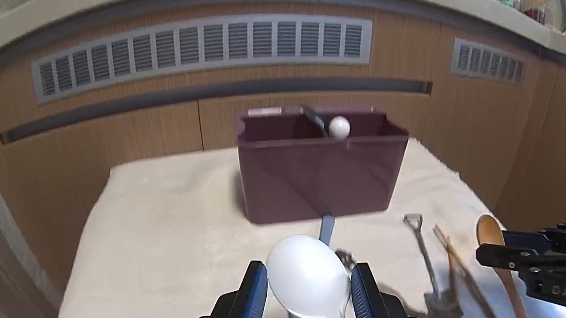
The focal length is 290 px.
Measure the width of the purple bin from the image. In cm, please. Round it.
~18 cm
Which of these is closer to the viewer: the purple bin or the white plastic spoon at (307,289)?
The white plastic spoon
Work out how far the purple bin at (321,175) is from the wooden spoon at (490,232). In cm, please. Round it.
~18 cm
